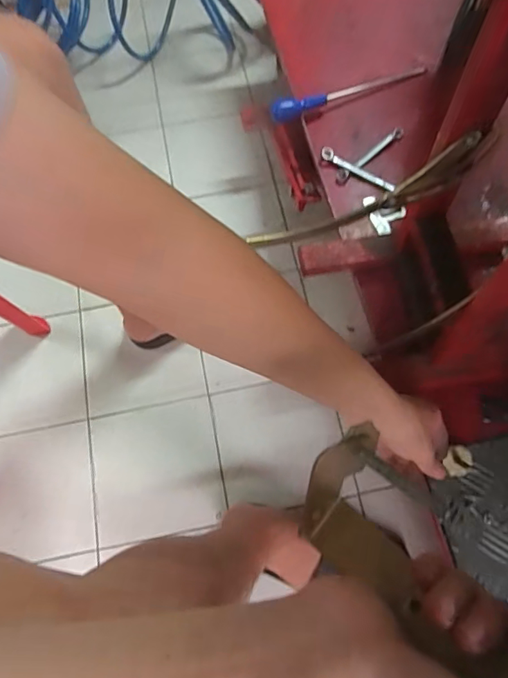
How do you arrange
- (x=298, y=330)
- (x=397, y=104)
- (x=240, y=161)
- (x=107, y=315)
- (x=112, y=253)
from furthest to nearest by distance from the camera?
(x=240, y=161) → (x=107, y=315) → (x=397, y=104) → (x=298, y=330) → (x=112, y=253)

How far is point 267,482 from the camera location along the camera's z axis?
72.7 cm

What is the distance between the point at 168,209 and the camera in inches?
10.40

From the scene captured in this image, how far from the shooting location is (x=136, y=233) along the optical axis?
0.252m

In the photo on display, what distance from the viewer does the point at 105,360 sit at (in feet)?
2.660

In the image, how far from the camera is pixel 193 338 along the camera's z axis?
0.341 metres

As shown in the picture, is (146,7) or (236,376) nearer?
(236,376)

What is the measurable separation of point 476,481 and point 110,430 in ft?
1.754

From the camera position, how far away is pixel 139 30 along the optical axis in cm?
114.1

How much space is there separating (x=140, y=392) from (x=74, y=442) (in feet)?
0.424

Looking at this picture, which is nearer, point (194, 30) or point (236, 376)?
point (236, 376)

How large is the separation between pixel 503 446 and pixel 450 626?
0.429 m

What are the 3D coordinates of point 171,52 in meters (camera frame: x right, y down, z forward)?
(-0.191, -0.661, 1.104)

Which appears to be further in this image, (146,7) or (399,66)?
(146,7)

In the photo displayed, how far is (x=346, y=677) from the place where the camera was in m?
0.163

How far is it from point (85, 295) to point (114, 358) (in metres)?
0.133

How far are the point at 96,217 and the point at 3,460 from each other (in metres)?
0.643

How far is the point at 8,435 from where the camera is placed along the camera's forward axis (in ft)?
2.480

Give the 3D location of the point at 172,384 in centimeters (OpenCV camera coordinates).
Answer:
(-13.4, 7.5, 78.9)

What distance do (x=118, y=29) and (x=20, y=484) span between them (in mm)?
883

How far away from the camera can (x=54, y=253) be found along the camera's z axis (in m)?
0.240

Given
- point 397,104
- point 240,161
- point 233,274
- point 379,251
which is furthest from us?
point 240,161

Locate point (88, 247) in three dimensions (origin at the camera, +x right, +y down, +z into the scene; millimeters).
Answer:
(-84, -47, 244)
